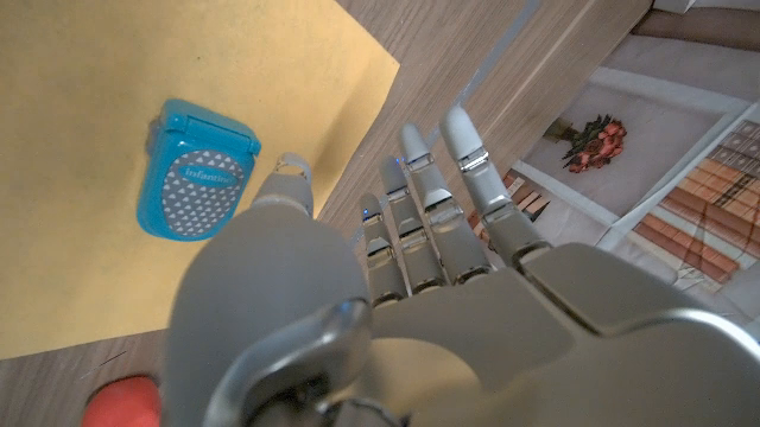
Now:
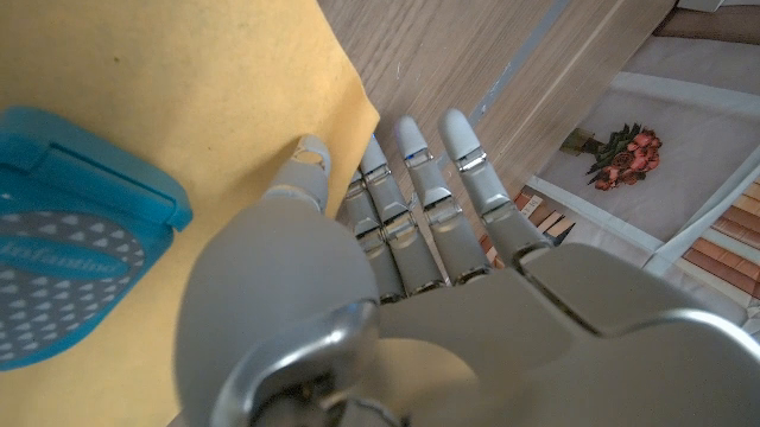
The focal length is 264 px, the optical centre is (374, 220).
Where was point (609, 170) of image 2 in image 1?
[582, 155]
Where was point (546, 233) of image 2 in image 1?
[526, 210]
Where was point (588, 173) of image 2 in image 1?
[564, 158]
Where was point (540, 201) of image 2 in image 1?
[523, 182]
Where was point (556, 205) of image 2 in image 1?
[535, 186]
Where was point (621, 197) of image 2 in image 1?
[590, 179]
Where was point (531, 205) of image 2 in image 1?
[514, 186]
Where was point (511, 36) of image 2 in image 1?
[481, 46]
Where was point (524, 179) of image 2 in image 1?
[509, 163]
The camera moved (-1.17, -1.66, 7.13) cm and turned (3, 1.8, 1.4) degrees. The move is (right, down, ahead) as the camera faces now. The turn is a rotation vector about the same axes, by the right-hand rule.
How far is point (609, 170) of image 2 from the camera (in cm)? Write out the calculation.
Same point in image 1: (582, 155)
Lens distortion: small
With the camera's turn undone = (582, 155) rotated by (-3, -1.8, -1.4) degrees = (565, 166)
Disparity in x = 565 − 609 = -44 px
Pixels from centre = 565 − 374 = 191 px
Depth = (focal length × move right − pixels from centre × move ahead) ÷ disparity = (264 × (-1.17) − 191 × 7.13) ÷ (-44) = (-308.88 − 1361.83) ÷ (-44) = -1670.71 ÷ (-44) = 38.0 cm
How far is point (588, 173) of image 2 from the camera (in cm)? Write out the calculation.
Same point in image 1: (564, 158)
Lens distortion: small
With the camera's turn undone = (564, 158) rotated by (-3, -1.8, -1.4) degrees = (548, 169)
Disparity in x = 548 − 588 = -40 px
Pixels from centre = 548 − 374 = 174 px
Depth = (focal length × move right − pixels from centre × move ahead) ÷ disparity = (264 × (-1.17) − 174 × 7.13) ÷ (-40) = (-308.88 − 1240.62) ÷ (-40) = -1549.5 ÷ (-40) = 38.7 cm
